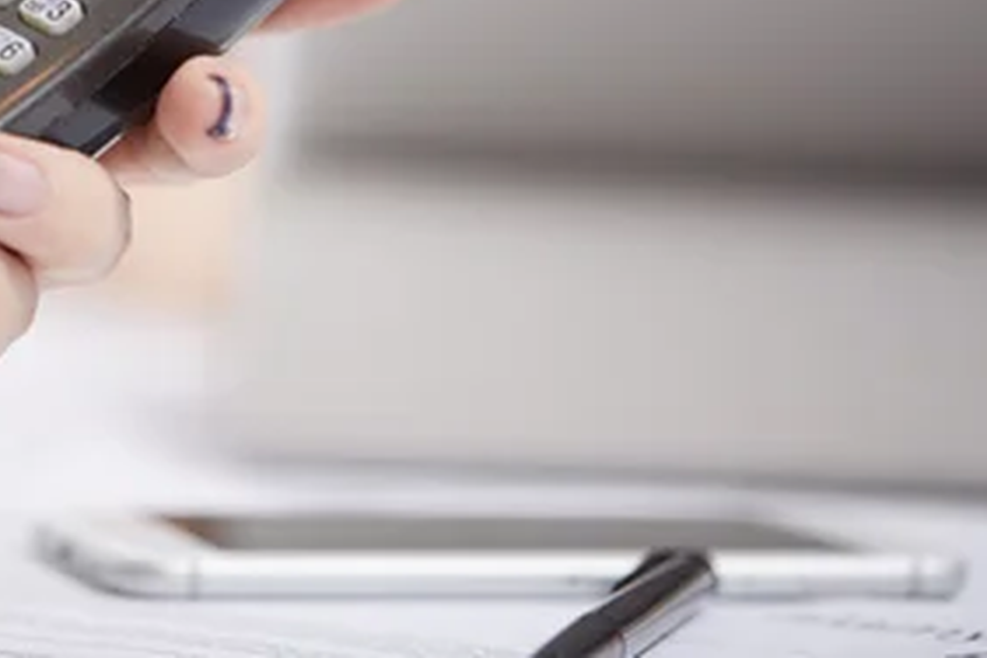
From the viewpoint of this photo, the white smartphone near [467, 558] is 0.517 m away.
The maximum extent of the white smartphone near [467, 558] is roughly 0.134 m.
